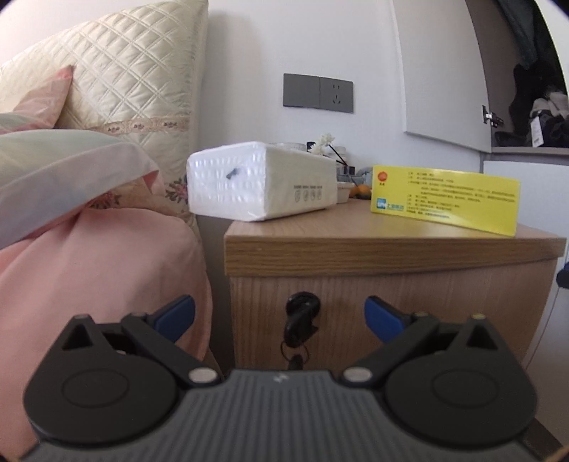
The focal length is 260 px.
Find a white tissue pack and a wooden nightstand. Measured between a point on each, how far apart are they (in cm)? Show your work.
White tissue pack: pixel (245, 182), depth ≈ 18.4 cm
Wooden nightstand: pixel (346, 254), depth ≈ 15.3 cm
Difference in the image plane ≈ 8.1 cm
Depth difference = 18.4 - 15.3 = 3.1 cm
Distance = √(difference in the image plane² + depth difference²) = √(8.1² + 3.1²) = 8.7 cm
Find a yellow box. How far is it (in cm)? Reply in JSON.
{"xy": [477, 201], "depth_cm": 18.9}
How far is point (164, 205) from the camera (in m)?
0.432
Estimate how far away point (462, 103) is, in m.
0.558
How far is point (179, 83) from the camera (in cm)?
39.8
